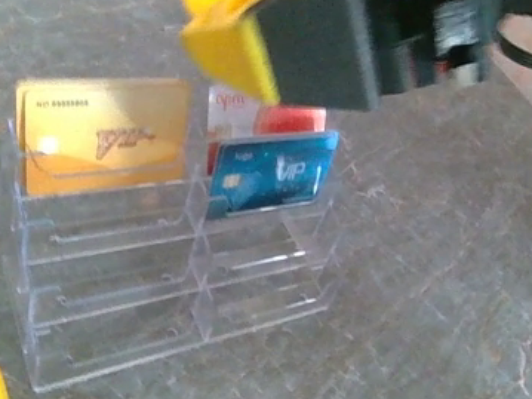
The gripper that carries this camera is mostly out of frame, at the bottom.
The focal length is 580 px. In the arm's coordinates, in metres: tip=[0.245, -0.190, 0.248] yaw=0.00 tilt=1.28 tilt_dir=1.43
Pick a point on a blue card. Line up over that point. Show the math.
Blue card: pixel (270, 172)
Going straight down, the gripper lands: below the picture
Gap right in the picture ≈ 0.056 m
Gap up in the picture ≈ 0.216 m
Picture right, in the arm's axes = (cos(yaw), sin(yaw)) = (cos(0.00), sin(0.00)) = (1.000, 0.000)
Picture up, in the arm's axes = (-sin(yaw), cos(yaw)) = (0.000, 1.000)
Move = gap right · picture right + gap up · picture up = 0.056 · (1.000, 0.000) + 0.216 · (0.000, 1.000) = (0.056, 0.216) m
New position = tip + move = (0.245, -0.190) + (0.056, 0.216) = (0.301, 0.026) m
Distance to move = √(0.056² + 0.216²) = 0.223 m
Lined up to begin with (within 0.02 m)? 0.223 ≥ 0.02, so no
